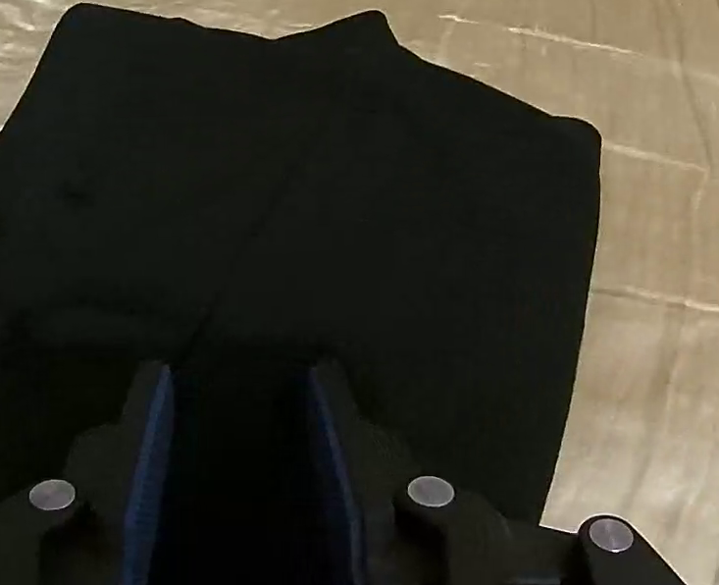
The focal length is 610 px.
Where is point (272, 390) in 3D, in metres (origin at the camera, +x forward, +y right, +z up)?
(0.130, -0.019, -0.021)

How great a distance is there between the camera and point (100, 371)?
0.439 ft

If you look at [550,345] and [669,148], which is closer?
[550,345]

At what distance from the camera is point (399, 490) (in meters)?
0.08

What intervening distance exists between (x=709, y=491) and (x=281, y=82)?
175 mm

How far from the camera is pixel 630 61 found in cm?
24.4

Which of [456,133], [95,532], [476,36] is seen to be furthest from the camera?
[476,36]

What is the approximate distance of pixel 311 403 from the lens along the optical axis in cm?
11.0

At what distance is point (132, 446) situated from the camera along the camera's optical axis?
0.09m

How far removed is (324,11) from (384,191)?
16.5 cm

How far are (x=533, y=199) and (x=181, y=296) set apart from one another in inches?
3.79

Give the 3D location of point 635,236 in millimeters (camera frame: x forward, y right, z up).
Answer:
(177, 88, 15)

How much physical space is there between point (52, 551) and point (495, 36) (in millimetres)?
263

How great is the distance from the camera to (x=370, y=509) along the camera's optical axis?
0.08m

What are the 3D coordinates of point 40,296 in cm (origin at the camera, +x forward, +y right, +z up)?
(14.5, -8.4, -0.3)

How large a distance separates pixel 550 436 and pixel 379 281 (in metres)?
0.05

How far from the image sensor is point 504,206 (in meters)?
0.16

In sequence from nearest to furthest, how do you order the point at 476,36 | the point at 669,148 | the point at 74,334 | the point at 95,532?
the point at 95,532 < the point at 74,334 < the point at 669,148 < the point at 476,36

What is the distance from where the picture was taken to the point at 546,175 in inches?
6.57

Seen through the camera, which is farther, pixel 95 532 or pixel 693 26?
pixel 693 26

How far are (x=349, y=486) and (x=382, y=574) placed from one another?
0.052 ft

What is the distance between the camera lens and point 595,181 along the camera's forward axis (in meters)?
0.17

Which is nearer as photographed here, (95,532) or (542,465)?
(95,532)
